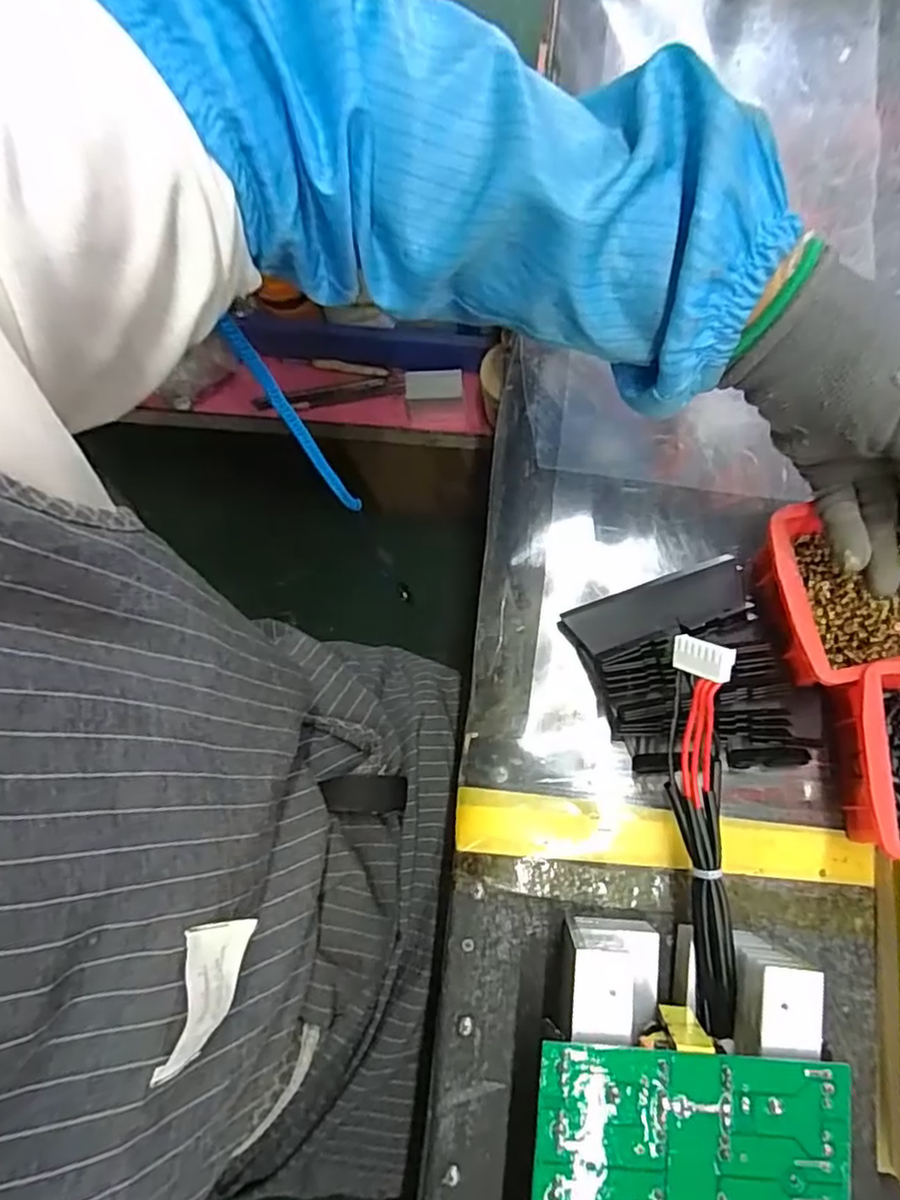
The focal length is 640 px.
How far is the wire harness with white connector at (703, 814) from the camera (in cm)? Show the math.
Opposite edges: (703, 640), (706, 1035)
Real size: about 18.4 cm
Size in pixels = sqrt((706 - 703)^2 + (1035 - 640)^2) = 395 px
Distance = focal length * real size / size in pixels = 640 * 18.4 / 395 = 29.8 cm
